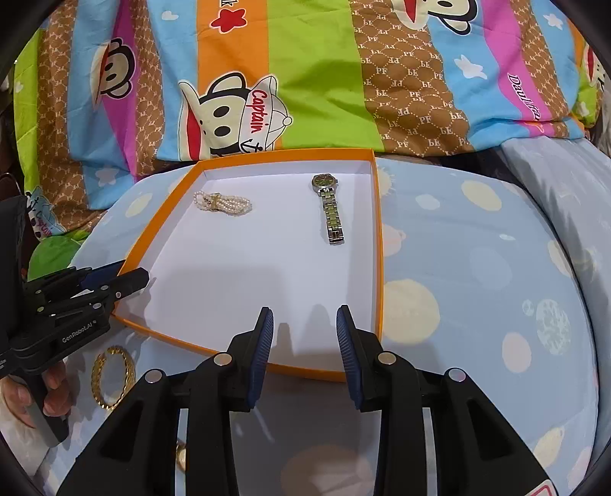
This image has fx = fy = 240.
With pixel (x=438, y=229) set to zero depth, pixel (x=406, y=121) sits at 3.9 inches.
In the comparison between pixel (x=219, y=76) and pixel (x=265, y=240), the closer to the camera is pixel (x=265, y=240).
The 3D distance between pixel (x=406, y=121) and pixel (x=219, y=76) comes to 12.4 inches.
